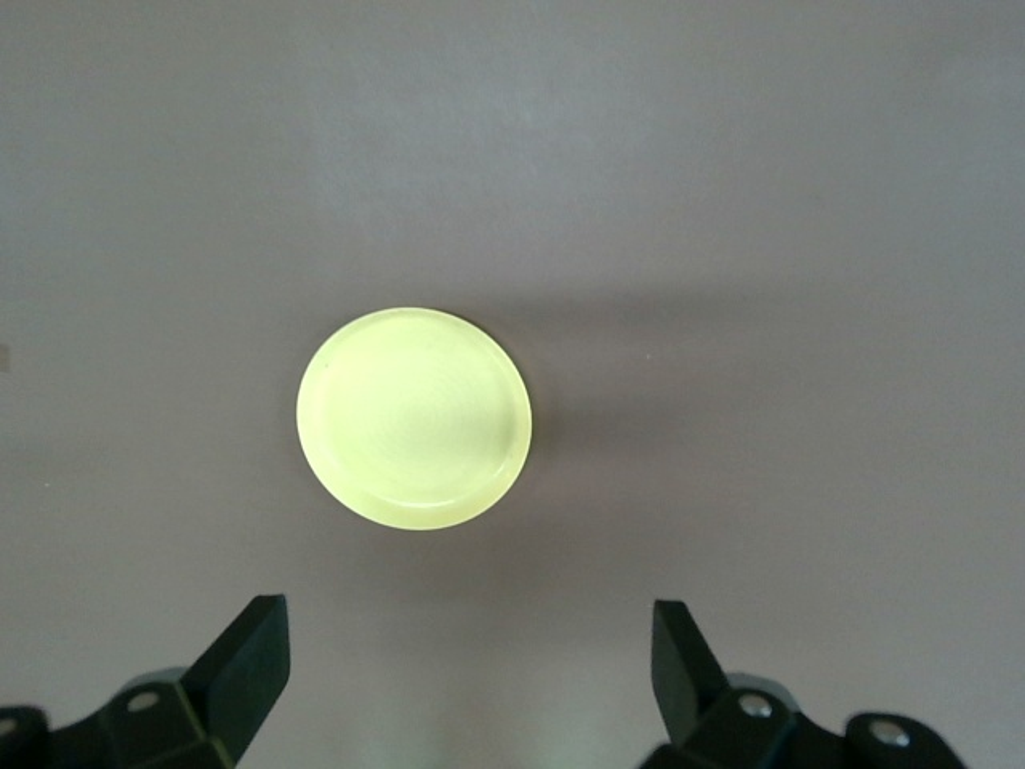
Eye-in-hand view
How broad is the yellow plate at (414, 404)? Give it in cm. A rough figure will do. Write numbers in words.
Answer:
Nineteen centimetres
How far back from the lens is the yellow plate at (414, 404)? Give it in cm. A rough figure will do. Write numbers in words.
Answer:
Fifty centimetres
